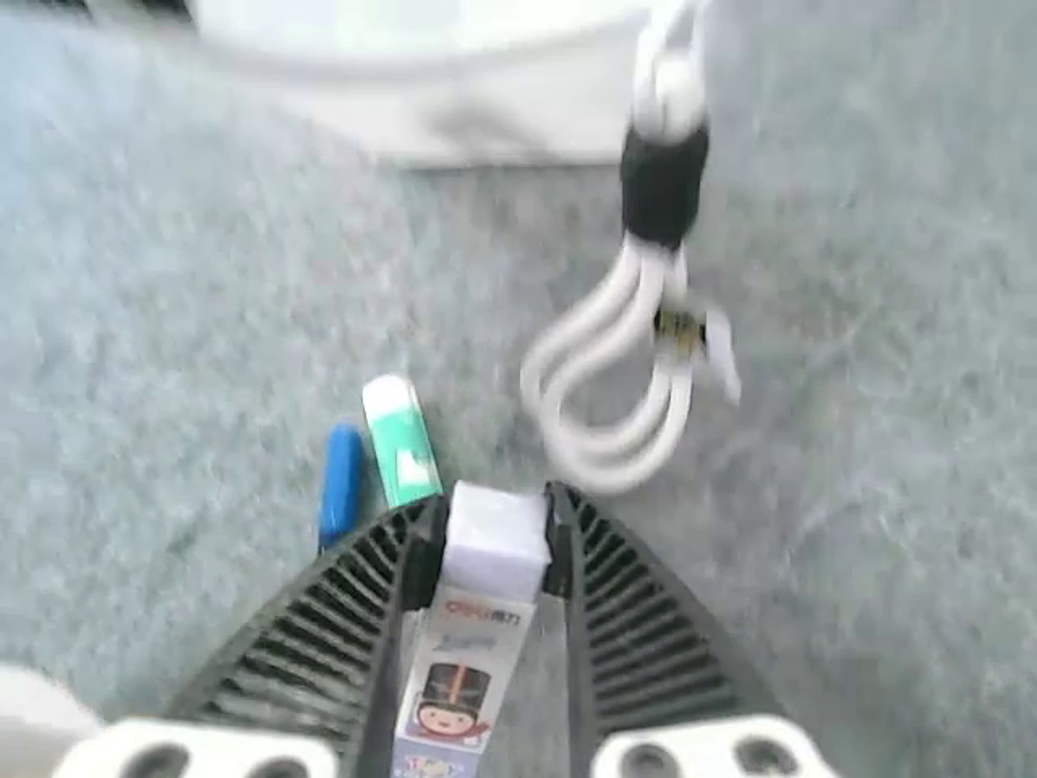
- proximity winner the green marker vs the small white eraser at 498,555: small white eraser
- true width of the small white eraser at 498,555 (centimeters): 1.7
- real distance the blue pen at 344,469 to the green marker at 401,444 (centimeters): 2.4
